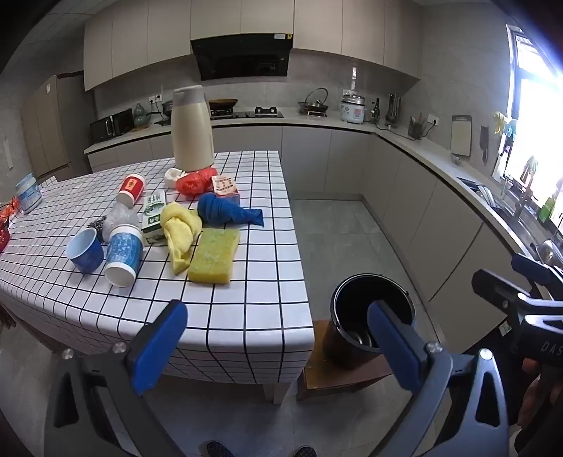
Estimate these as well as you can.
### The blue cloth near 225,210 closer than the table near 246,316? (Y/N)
N.

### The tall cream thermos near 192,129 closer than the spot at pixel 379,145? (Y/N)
Y.

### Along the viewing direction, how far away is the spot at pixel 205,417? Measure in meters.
The spot at pixel 205,417 sits about 0.700 meters away.

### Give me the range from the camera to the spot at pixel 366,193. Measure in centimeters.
About 194.9 centimeters from the camera.

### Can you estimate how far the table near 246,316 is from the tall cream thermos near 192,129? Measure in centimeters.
Around 52.2 centimeters, point to point.

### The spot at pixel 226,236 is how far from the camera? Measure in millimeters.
Around 333 millimeters.

